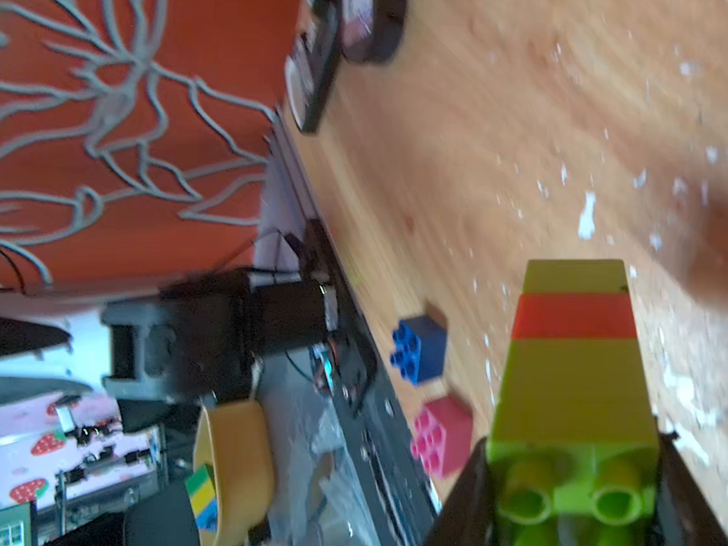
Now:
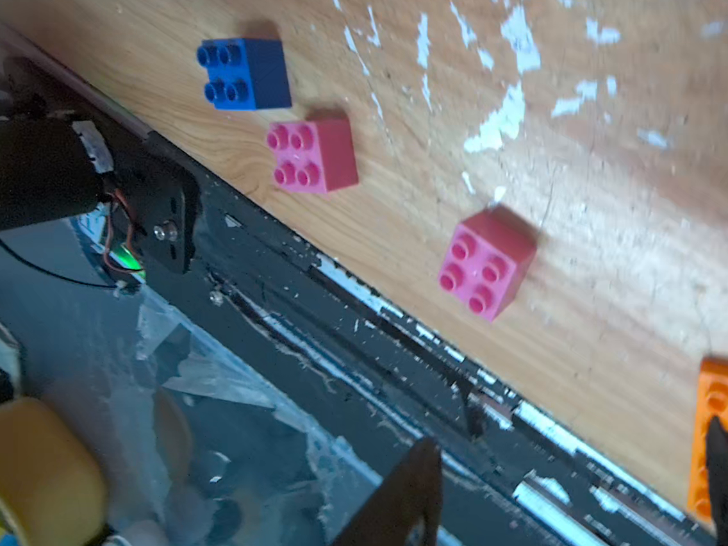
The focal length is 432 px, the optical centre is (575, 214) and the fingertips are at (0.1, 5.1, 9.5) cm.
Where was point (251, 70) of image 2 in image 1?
[420, 357]
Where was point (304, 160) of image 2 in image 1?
[431, 450]
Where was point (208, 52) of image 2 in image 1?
[400, 332]
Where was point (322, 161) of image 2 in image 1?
[442, 457]
